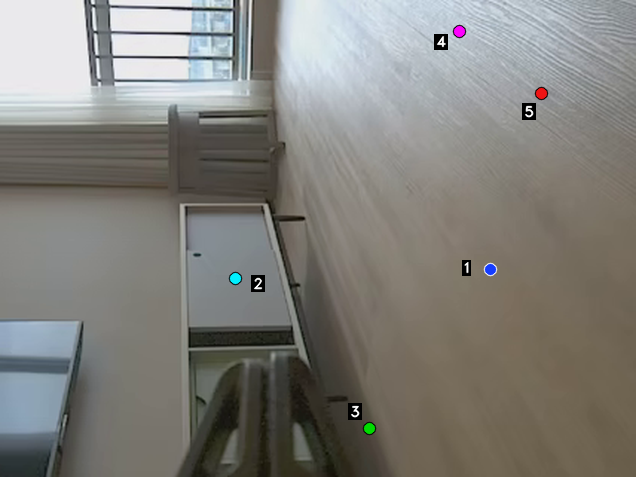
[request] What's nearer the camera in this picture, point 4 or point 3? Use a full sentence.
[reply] Between point 3 and point 4, the nearer to the camera turns out to be point 4.
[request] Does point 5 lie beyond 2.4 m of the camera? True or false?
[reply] False.
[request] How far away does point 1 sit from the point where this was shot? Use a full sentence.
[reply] The distance from the camera to point 1 is 1.23 m.
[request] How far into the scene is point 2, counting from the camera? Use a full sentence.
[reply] The estimated depth of point 2 from the camera is 2.40 m.
